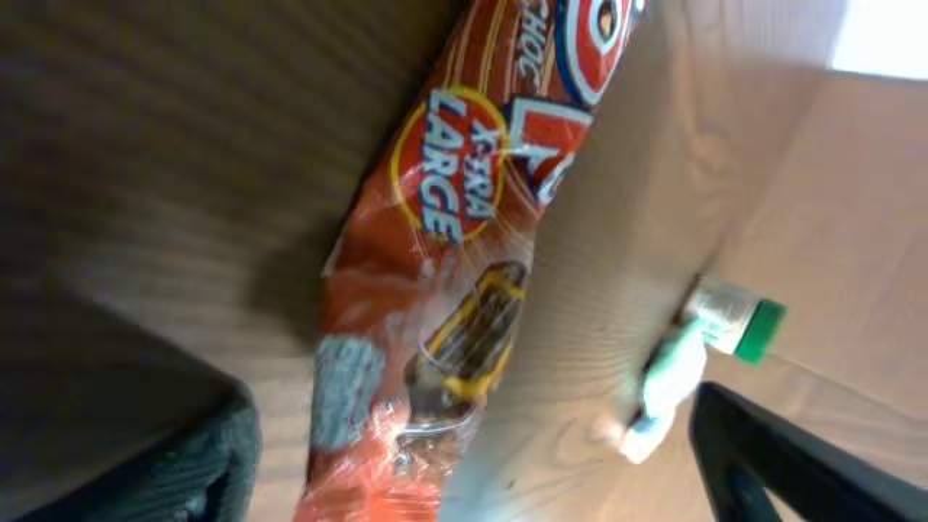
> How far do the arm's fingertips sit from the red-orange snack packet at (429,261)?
Something like 3.5 cm.
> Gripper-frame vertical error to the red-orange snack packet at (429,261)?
Go 3.2 cm up.
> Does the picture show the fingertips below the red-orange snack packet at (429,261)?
Yes.
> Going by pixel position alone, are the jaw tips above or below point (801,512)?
In the picture, the jaw tips are above point (801,512).
